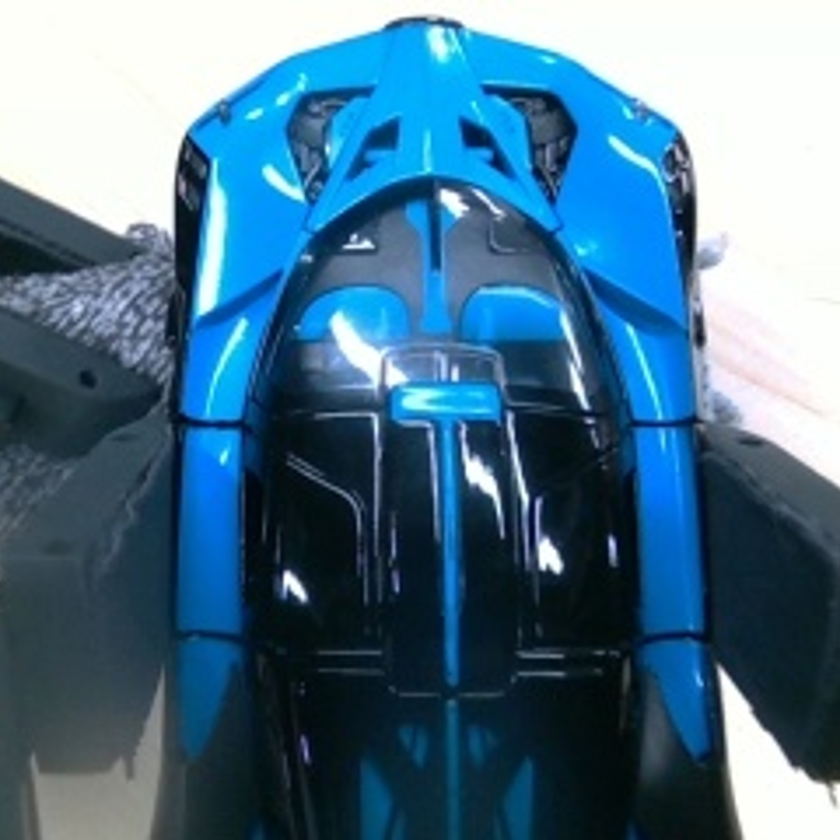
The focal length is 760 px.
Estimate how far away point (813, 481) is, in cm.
7.6
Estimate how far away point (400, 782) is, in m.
0.08
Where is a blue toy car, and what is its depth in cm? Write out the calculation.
Location: (446, 673)
Edge pixels: (176, 427), (691, 427)
Size in the image = 691 − 176 = 515 px
Actual size ≈ 5.5 cm
Depth = focal length × actual size / size in the image = 760 × 5.5 / 515 = 8.1 cm
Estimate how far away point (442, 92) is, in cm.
9.2
